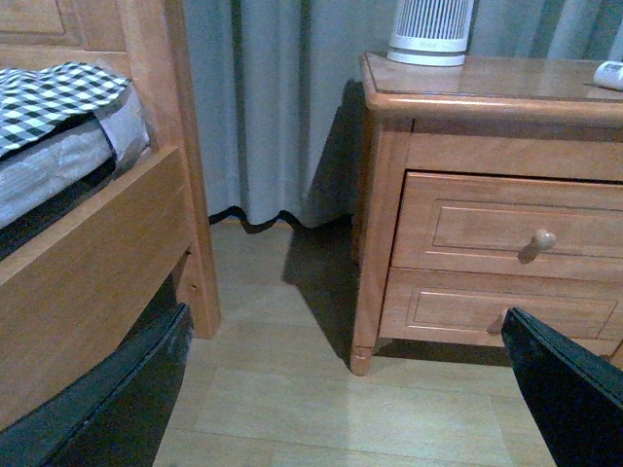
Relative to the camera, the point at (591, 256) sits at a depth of 507 mm.
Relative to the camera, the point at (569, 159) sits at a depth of 444 mm.
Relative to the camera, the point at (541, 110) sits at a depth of 407 mm.
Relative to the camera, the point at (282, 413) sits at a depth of 620 mm.
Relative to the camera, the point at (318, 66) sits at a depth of 822 mm.
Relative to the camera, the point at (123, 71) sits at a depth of 465 mm.
